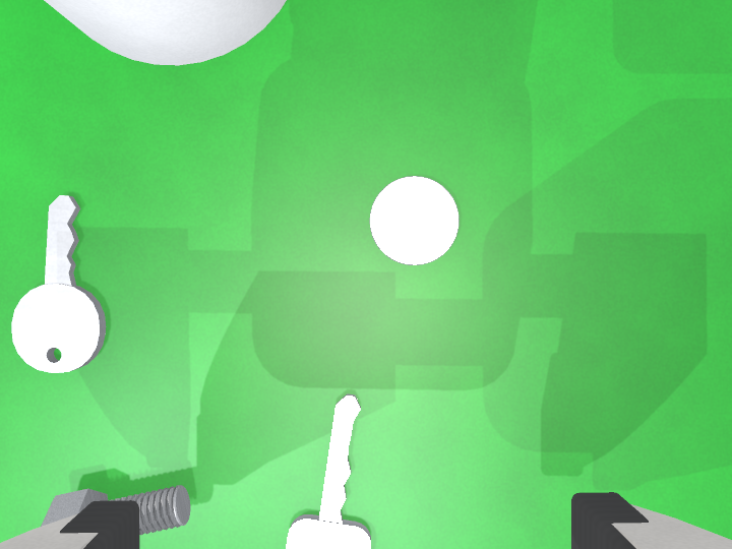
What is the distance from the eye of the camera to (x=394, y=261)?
0.15 meters

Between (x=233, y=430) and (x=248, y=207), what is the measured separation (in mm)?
59

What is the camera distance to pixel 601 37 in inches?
5.82

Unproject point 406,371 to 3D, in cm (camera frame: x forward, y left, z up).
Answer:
(14.9, -1.1, -2.5)

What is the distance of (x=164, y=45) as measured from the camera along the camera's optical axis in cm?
13.8

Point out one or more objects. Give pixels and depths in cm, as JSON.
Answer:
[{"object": "key", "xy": [333, 494], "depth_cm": 14.7}, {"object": "bolt", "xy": [151, 507], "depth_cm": 14.0}, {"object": "coin", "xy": [414, 221], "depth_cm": 14.7}]

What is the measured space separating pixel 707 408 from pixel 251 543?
0.12m

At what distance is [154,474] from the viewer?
0.15 metres

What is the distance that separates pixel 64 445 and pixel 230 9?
11.9 centimetres

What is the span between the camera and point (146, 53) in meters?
0.14

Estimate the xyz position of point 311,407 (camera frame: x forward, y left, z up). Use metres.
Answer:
(0.150, 0.014, -0.035)

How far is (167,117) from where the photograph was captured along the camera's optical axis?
151 millimetres

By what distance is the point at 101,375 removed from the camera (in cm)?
15.1

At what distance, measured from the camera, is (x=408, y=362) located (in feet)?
0.49

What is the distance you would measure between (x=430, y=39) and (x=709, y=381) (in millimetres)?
115
